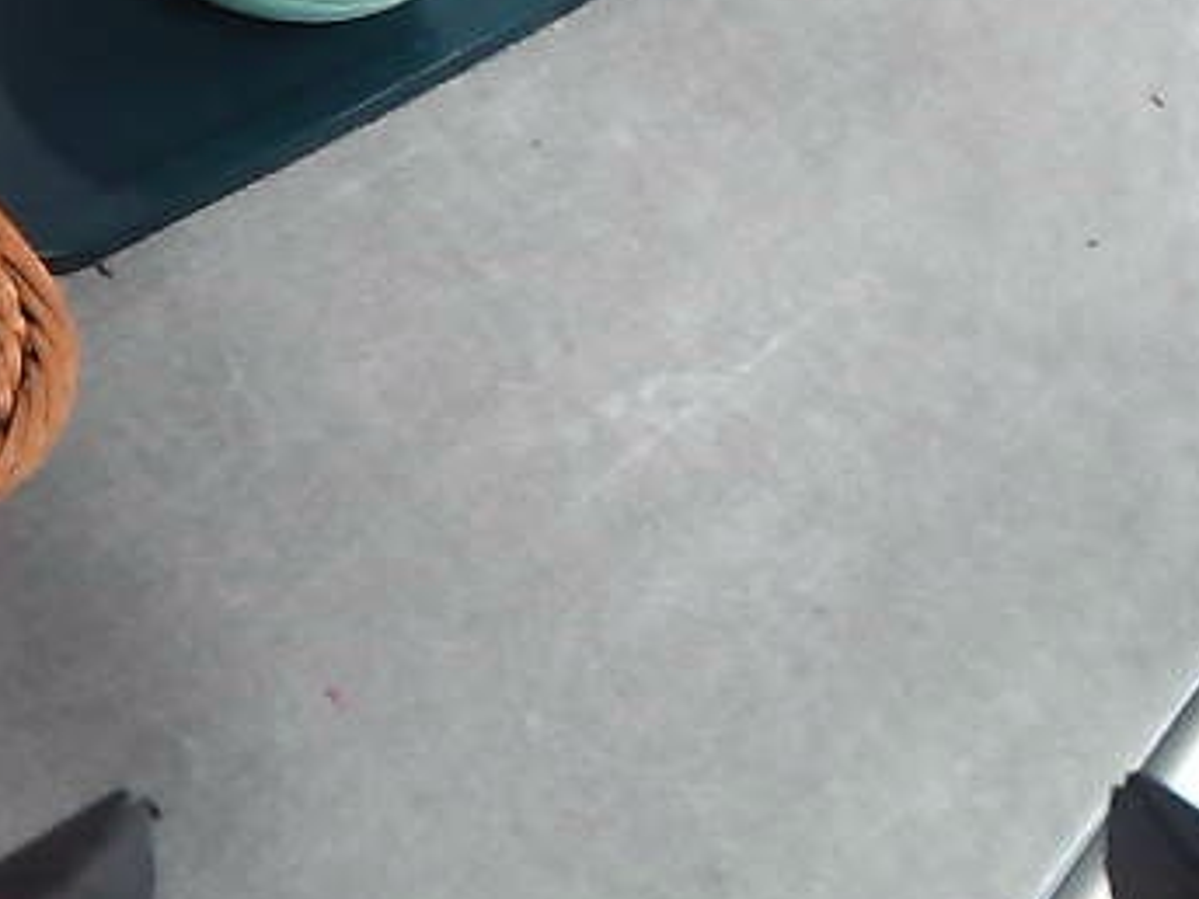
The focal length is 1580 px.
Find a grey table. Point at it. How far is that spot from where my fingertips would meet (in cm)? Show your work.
Where the fingertips would meet: at (648, 827), depth ≈ 12.3 cm
Grey table: at (646, 486), depth ≈ 39.1 cm
Forward = object depth - fingertip depth = 39.1 - 12.3 = 26.8 cm
Right of the fingertips ≈ 0.2 cm
Down from the fingertips ≈ -2.0 cm
Distance = √(forward² + right² + down²) = √(26.8² + 0.2² + (-2.0)²) = 26.9 cm
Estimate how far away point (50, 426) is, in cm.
28.0
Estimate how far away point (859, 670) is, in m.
0.393
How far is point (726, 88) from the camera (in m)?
0.459
